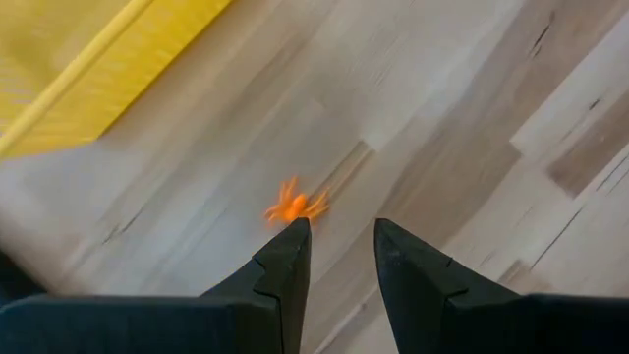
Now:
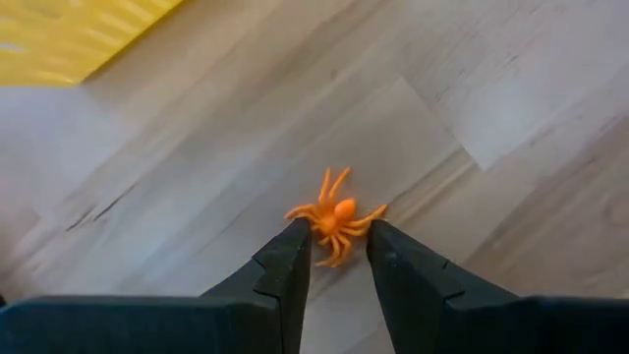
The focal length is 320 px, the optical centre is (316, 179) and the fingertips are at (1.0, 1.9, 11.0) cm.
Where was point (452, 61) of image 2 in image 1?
[347, 83]
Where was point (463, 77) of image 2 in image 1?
[356, 93]
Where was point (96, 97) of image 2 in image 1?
[112, 143]
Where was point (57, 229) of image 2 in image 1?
[96, 243]
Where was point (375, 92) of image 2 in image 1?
[300, 113]
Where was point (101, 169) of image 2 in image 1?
[121, 197]
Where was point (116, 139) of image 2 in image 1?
[128, 174]
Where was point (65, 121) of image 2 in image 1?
[89, 167]
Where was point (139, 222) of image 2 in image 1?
[152, 230]
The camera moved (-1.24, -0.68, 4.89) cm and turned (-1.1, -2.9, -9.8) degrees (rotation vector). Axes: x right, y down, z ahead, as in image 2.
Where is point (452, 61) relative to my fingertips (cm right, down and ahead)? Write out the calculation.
In image 1: (347, 83)
Lens distortion: small
With the camera's turn undone = (347, 83) rotated by (1.1, 2.9, 9.8) degrees = (380, 84)
Disparity in x = 380 - 452 = -72 px
Pixels from centre = 380 - 316 = 64 px
Depth = (focal length * move right - pixels from centre * move ahead) / disparity = (320 * (-1.24) - 64 * 4.89) / (-72) = (-396.8 - 312.96) / (-72) = -709.76 / (-72) = 9.9 cm
Right of the camera = (x - centre x) * depth / focal length = (452 - 316) * 9.9 / 320 = 4.2 cm
Down from the camera = (y - centre y) * depth / focal length = (61 - 179) * 9.9 / 320 = -3.7 cm
Offset = (right, down, depth) - fingertips = (4.2, -3.7, 9.9) - (1.0, 1.9, 11.0) = (3.2, -5.6, -1.1) cm
Between the fingers? no
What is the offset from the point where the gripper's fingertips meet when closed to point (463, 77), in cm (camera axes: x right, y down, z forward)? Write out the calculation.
In image 1: (356, 93)
Lens distortion: small
With the camera's turn undone = (356, 93) rotated by (1.1, 2.9, 9.8) degrees = (388, 95)
Disparity in x = 388 - 463 = -75 px
Pixels from centre = 388 - 316 = 72 px
Depth = (focal length * move right - pixels from centre * move ahead) / disparity = (320 * (-1.24) - 72 * 4.89) / (-75) = (-396.8 - 352.08) / (-75) = -748.88 / (-75) = 10.0 cm
Right of the camera = (x - centre x) * depth / focal length = (463 - 316) * 10.0 / 320 = 4.6 cm
Down from the camera = (y - centre y) * depth / focal length = (77 - 179) * 10.0 / 320 = -3.2 cm
Offset = (right, down, depth) - fingertips = (4.6, -3.2, 10.0) - (1.0, 1.9, 11.0) = (3.6, -5.1, -1.0) cm
Between the fingers? no
